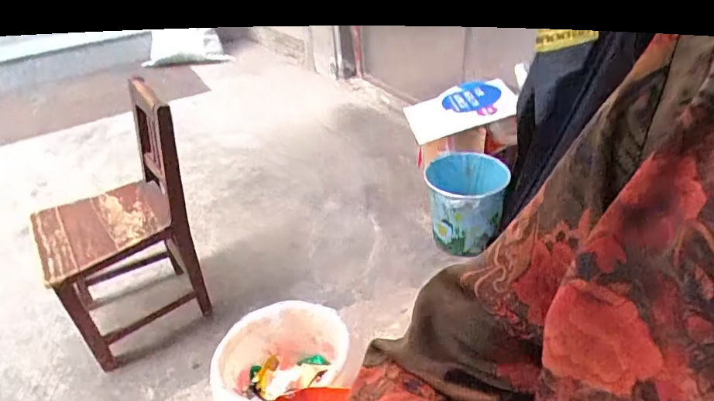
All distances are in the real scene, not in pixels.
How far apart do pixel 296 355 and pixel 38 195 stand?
1.328 meters

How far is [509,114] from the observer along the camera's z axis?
3.827 feet

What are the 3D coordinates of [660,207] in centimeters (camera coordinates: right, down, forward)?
(12.8, 0.3, 20.1)

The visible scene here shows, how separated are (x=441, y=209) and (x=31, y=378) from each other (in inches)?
39.67

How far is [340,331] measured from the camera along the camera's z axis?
2.805 ft

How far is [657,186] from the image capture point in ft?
0.658

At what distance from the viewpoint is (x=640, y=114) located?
0.218 m

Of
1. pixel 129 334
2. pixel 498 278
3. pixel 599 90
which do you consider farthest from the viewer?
pixel 129 334

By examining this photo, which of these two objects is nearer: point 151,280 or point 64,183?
point 151,280

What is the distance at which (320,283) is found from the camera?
1.270m

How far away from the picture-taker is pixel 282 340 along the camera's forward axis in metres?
0.899

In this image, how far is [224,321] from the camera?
1193mm

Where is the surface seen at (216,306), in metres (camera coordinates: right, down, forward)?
(-0.355, 0.269, 1.203)

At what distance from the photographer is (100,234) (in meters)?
1.024

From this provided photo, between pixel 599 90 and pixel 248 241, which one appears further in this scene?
pixel 248 241

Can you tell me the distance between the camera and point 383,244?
52.22 inches

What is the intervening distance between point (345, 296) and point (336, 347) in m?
0.318

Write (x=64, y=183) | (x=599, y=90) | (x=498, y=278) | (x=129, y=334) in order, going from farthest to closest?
(x=64, y=183)
(x=129, y=334)
(x=599, y=90)
(x=498, y=278)

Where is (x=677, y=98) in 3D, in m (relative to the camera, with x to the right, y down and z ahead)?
(0.140, -0.044, 0.208)

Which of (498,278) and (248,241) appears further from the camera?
(248,241)

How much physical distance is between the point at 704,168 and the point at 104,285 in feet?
4.416

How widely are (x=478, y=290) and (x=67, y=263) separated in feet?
3.090

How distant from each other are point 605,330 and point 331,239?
44.18 inches
